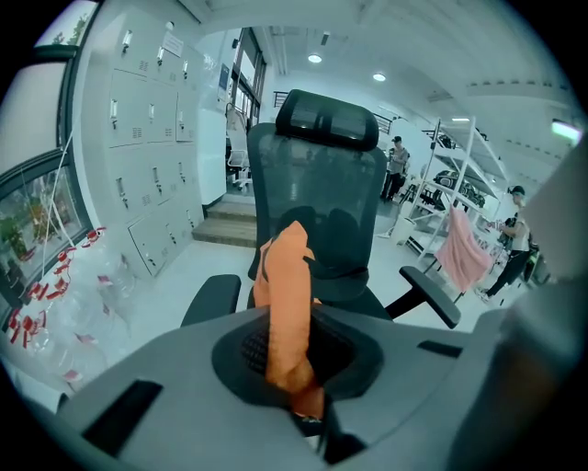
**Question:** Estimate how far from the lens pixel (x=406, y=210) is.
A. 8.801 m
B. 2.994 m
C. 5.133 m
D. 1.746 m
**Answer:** D

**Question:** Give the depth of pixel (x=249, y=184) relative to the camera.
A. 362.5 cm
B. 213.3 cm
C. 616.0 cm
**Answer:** B

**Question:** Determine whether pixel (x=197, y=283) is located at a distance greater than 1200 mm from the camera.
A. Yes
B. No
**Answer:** B

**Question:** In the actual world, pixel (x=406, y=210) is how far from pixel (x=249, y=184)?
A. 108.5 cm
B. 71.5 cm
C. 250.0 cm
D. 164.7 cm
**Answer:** C

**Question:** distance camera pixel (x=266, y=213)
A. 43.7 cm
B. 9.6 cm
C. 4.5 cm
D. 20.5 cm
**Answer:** A

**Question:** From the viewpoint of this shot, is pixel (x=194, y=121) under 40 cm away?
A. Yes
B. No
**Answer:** B

